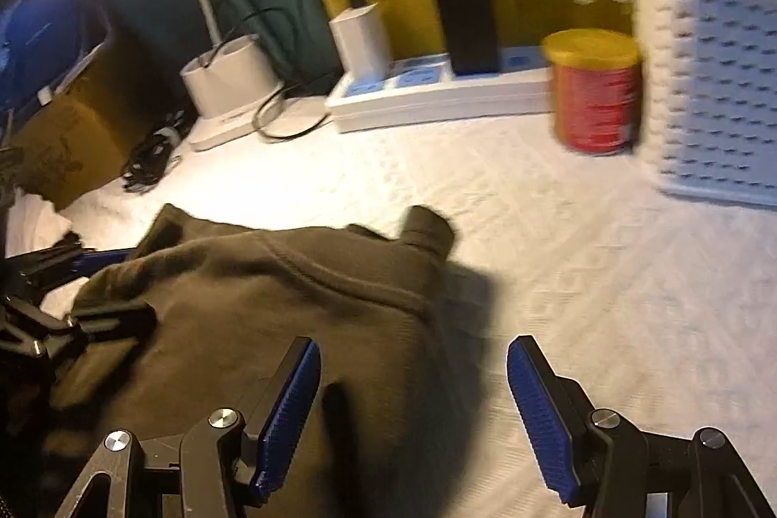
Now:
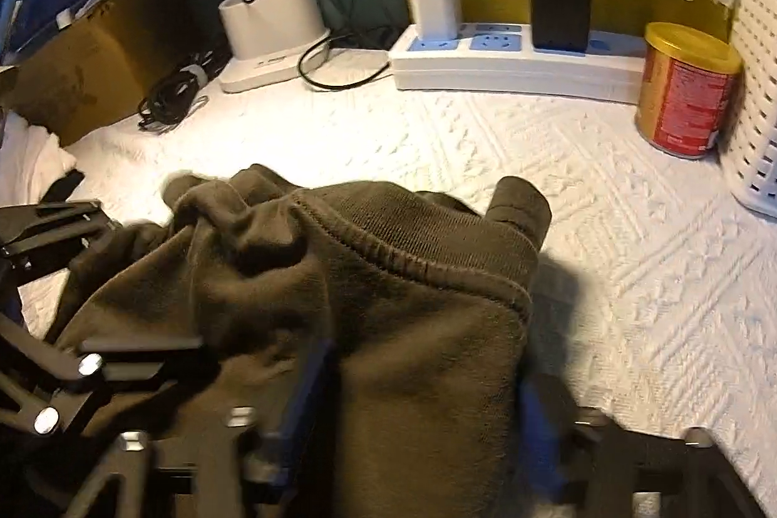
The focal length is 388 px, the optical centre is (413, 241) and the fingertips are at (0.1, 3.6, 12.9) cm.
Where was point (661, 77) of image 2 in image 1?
[560, 85]
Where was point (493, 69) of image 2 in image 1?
[417, 102]
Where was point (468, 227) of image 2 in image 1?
[378, 250]
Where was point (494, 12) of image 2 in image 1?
[420, 45]
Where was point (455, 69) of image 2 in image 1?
[385, 108]
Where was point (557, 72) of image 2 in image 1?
[474, 96]
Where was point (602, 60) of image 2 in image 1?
[514, 77]
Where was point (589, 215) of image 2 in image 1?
[499, 224]
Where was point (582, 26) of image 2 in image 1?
[490, 49]
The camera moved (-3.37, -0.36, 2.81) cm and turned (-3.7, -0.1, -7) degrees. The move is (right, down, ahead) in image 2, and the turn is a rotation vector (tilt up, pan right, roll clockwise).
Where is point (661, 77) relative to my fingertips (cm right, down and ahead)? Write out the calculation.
In image 1: (560, 85)
Lens distortion: too large to triangulate
Depth ~ 15.4 cm
Right of the camera ~ 12.6 cm
Down from the camera ~ -8.3 cm
From the fingertips = (right, down, depth) - fingertips = (12.6, -8.3, 15.4) - (0.1, 3.6, 12.9) = (12.5, -11.9, 2.5) cm
Would closing now pinch that exact spot? no
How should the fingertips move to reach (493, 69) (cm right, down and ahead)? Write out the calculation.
In image 1: (417, 102)
Lens distortion: too large to triangulate
Depth ~ 21.8 cm
Right of the camera ~ 4.9 cm
Down from the camera ~ -10.6 cm
From the fingertips = (right, down, depth) - fingertips = (4.9, -10.6, 21.8) - (0.1, 3.6, 12.9) = (4.8, -14.2, 8.9) cm
Would closing now pinch that exact spot? no
